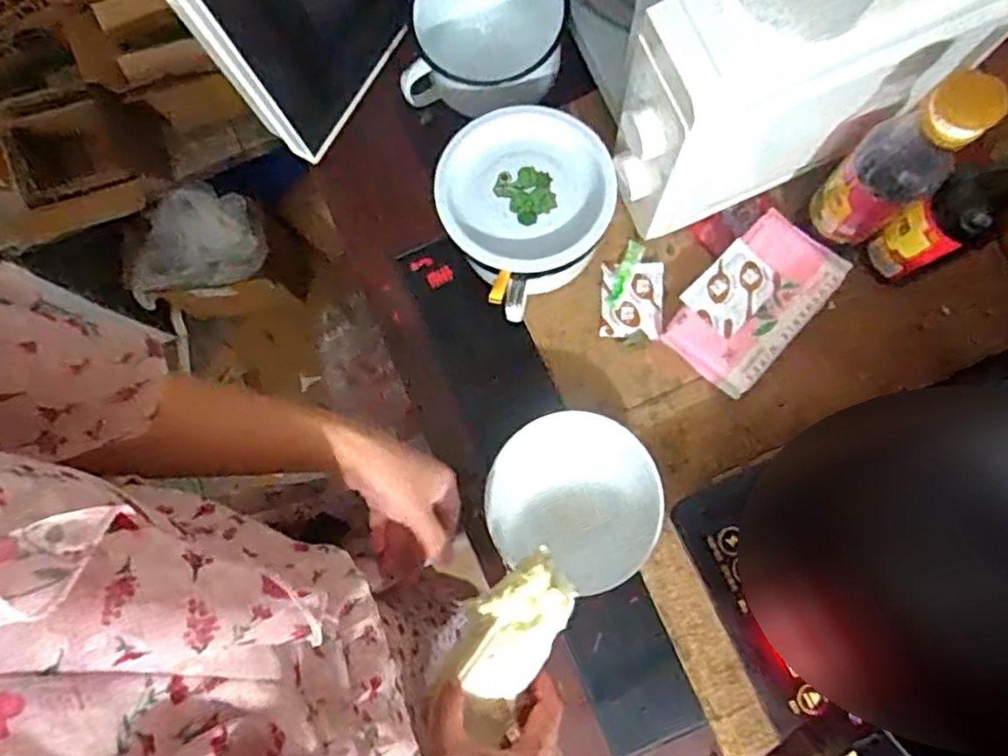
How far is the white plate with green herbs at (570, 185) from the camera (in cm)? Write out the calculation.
Edges: (432, 190), (617, 190)
Real span ~ 16.1 cm
Span in the image = 617 - 432 = 185 px
Focal length ~ 690 px
Distance = focal length * real span / span in the image = 690 * 16.1 / 185 = 60.0 cm
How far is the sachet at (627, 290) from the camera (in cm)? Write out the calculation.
Edges: (631, 239), (629, 338)
Real span ~ 9.6 cm
Span in the image = sqrt((631 - 629)**2 + (338 - 239)**2) = 99 px
Distance = focal length * real span / span in the image = 690 * 9.6 / 99 = 66.9 cm
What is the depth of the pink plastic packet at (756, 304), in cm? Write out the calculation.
Edges: (810, 236), (693, 369)
Real span ~ 16.6 cm
Span in the image = sqrt((810 - 693)**2 + (369 - 236)**2) = 177 px
Distance = focal length * real span / span in the image = 690 * 16.6 / 177 = 64.7 cm
